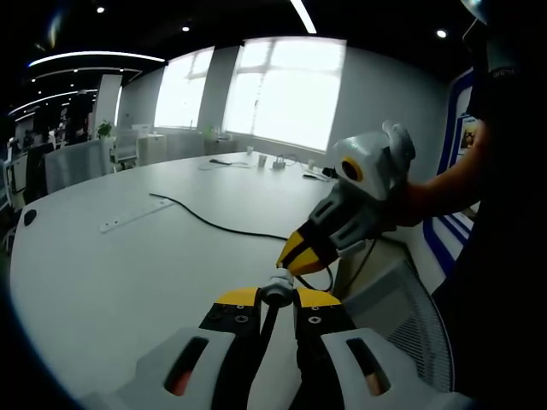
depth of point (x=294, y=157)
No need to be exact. 253 cm.
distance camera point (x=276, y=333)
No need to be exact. 25 cm.
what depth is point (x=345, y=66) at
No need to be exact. 184 cm.
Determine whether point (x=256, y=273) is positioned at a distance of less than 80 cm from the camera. Yep.
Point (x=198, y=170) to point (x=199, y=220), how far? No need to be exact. 61 cm.
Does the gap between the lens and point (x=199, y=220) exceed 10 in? Yep.
